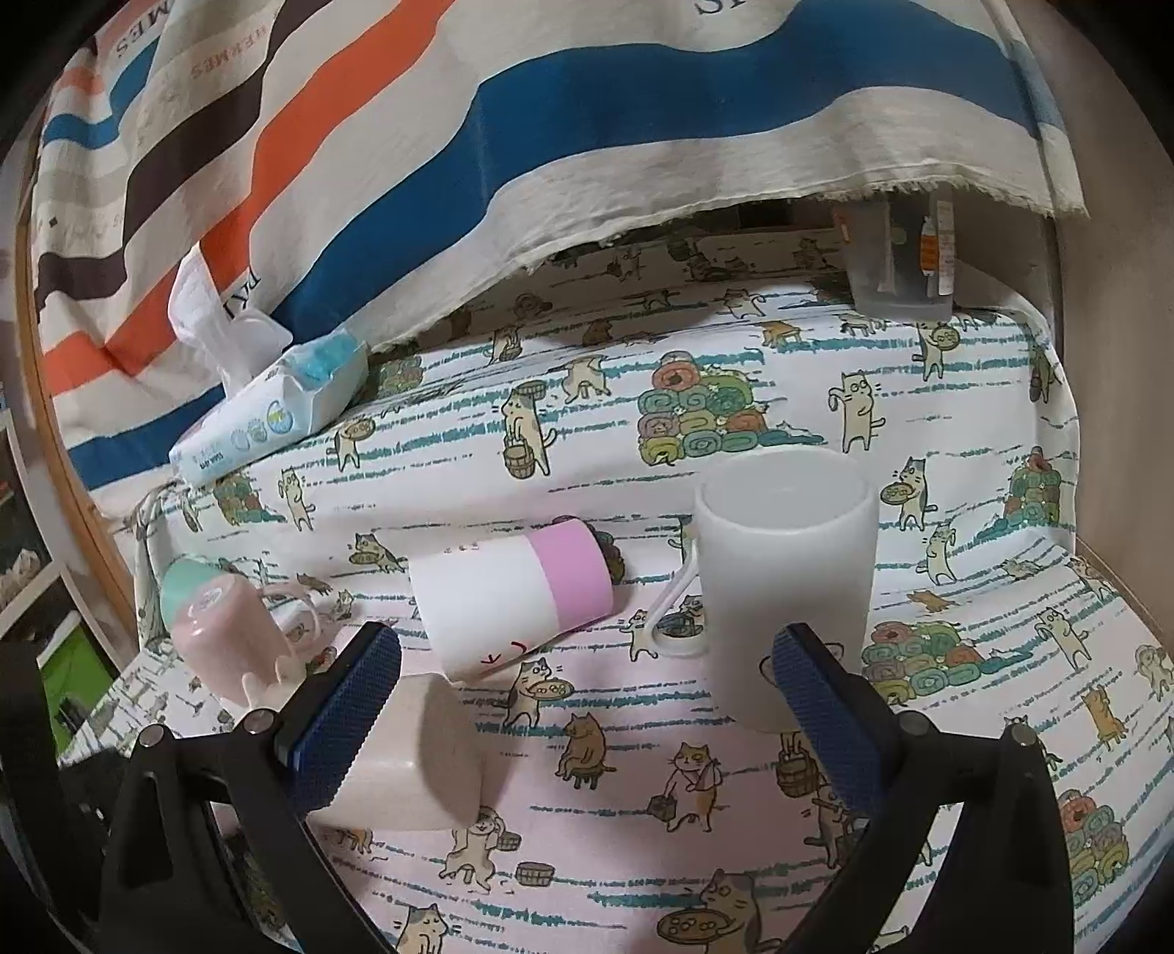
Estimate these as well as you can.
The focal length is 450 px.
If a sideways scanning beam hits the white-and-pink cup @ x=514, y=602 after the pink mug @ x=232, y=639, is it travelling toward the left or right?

right

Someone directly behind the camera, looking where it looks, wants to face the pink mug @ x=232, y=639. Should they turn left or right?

left

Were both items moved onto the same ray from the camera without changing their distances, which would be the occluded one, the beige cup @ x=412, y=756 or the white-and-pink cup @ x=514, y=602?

the white-and-pink cup

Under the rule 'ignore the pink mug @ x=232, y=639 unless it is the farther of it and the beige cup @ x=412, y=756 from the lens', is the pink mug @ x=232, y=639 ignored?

no

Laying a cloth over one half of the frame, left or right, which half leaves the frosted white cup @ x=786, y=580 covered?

right

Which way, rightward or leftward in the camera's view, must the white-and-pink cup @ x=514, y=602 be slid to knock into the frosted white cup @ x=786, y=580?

rightward

